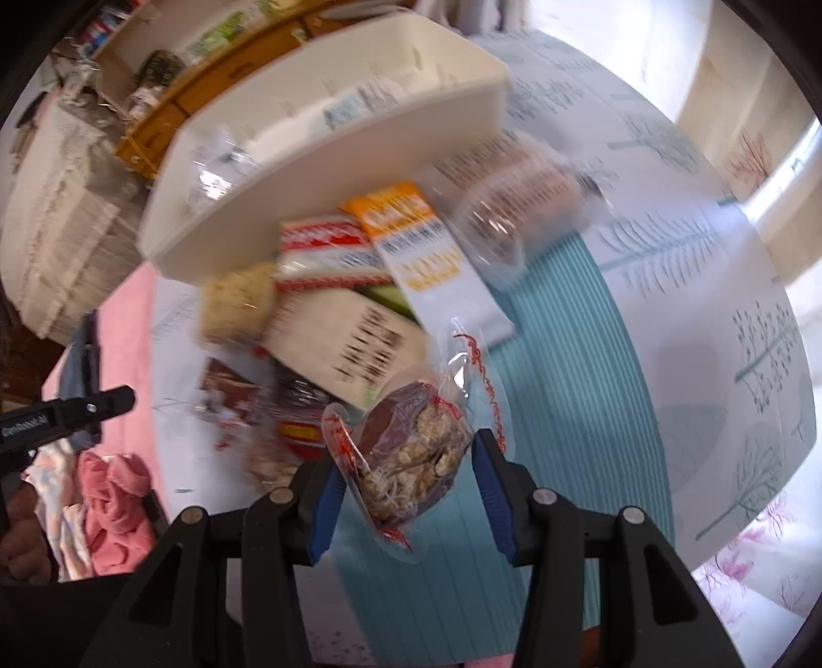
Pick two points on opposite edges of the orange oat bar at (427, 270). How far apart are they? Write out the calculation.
Physical span: about 4.1 cm
Edges: (399, 287), (462, 250)
Span in pixels = sqrt((462 - 399)^2 + (287 - 250)^2) = 73 px
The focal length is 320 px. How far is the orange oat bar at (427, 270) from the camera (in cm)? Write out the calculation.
Depth = focal length * physical span / span in pixels = 320 * 4.1 / 73 = 18.0 cm
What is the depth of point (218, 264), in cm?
21.5
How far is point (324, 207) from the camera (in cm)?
20.4
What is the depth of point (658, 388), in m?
0.157
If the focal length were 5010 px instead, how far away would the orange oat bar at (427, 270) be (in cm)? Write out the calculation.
Depth = focal length * physical span / span in pixels = 5010 * 4.1 / 73 = 281.4 cm
